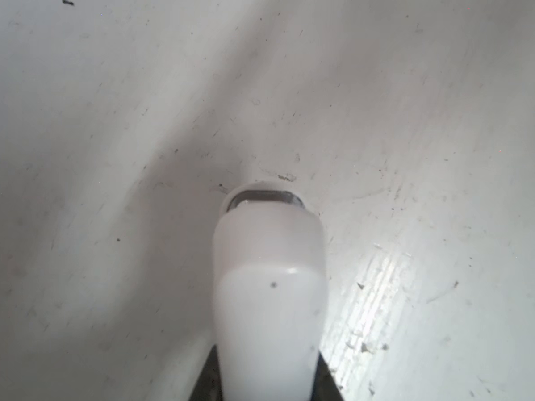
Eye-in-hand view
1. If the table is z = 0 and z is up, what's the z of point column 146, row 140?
0.0 cm
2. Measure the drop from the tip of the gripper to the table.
4.0 cm
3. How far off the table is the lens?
14.1 cm
